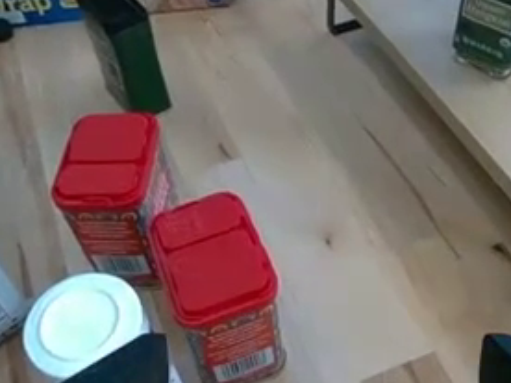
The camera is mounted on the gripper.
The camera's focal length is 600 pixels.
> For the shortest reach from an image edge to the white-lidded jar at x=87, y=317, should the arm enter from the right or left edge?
Left.
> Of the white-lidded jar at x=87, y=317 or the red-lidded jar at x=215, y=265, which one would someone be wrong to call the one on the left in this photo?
The red-lidded jar.
